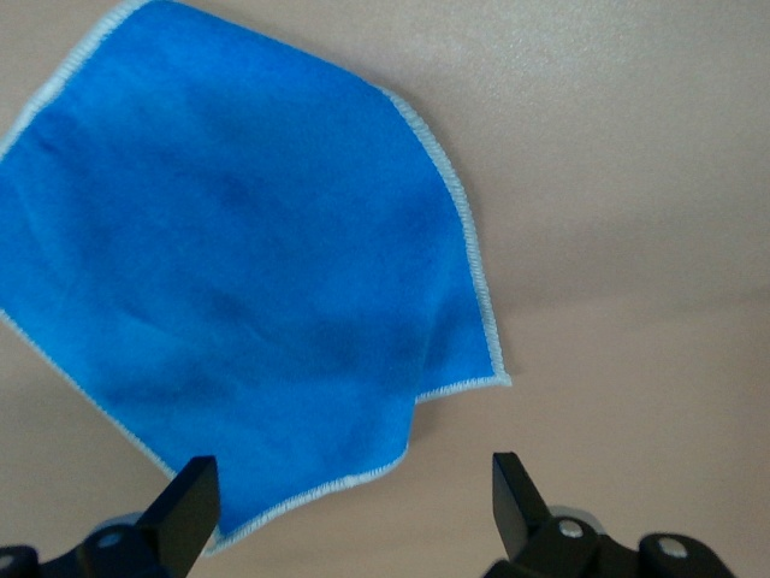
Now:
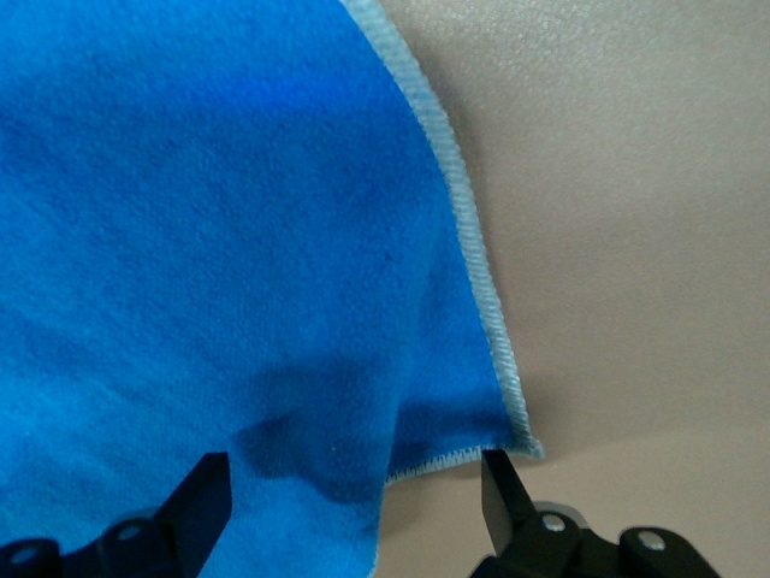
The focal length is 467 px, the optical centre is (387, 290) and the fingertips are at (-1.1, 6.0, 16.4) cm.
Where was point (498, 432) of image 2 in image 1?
[485, 370]
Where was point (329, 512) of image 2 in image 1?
[382, 410]
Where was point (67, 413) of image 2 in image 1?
[225, 346]
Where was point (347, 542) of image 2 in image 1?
[392, 428]
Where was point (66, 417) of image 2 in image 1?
[223, 349]
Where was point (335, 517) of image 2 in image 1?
[385, 412]
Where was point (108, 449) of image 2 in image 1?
[244, 372]
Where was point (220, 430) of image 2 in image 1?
[316, 362]
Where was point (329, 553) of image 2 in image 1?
[381, 435]
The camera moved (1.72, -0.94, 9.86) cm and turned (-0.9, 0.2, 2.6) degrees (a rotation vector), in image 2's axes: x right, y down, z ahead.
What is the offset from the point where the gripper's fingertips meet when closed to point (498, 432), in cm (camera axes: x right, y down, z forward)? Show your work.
Same point in image 1: (485, 370)
Lens distortion: small
Corrected for the turn = (485, 370) rotated by (0.9, -0.2, -2.6) degrees = (486, 358)
Shift in y = 358 − 432 = -74 px
Pixels from centre = 358 − 290 = 68 px
Depth = (focal length × move down − pixels from centre × move ahead) ÷ shift = (467 × (-0.94) − 68 × 9.86) ÷ (-74) = (-438.98 − 670.48) ÷ (-74) = -1109.46 ÷ (-74) = 15.0 cm
Right of the camera = (x − centre x) × depth ÷ focal length = (498 − 387) × 15.0 ÷ 467 = 3.6 cm
Down from the camera = (y − centre y) × depth ÷ focal length = (432 − 290) × 15.0 ÷ 467 = 4.6 cm
Offset = (right, down, depth) − fingertips = (3.6, 4.6, 15.0) − (-1.1, 6.0, 16.4) = (4.7, -1.4, -1.4) cm
Would closing now pinch that exact spot? maybe
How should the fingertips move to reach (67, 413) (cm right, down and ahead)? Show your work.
Same point in image 1: (225, 346)
Lens distortion: small
Corrected for the turn = (225, 346) rotated by (0.9, -0.2, -2.6) degrees = (226, 346)
Shift in x = 226 − 67 = 159 px
Pixels from centre = 226 − 387 = -161 px
Depth = (focal length × move right − pixels from centre × move ahead) ÷ shift = (467 × 1.72 − (-161) × 9.86) ÷ 159 = (803.24 − (-1587.46)) ÷ 159 = 2390.7 ÷ 159 = 15.0 cm
Right of the camera = (x − centre x) × depth ÷ focal length = (67 − 387) × 15.0 ÷ 467 = -10.3 cm
Down from the camera = (y − centre y) × depth ÷ focal length = (413 − 290) × 15.0 ÷ 467 = 4.0 cm
Offset = (right, down, depth) − fingertips = (-10.3, 4.0, 15.0) − (-1.1, 6.0, 16.4) = (-9.2, -2.0, -1.4) cm
Would closing now pinch that exact spot? no
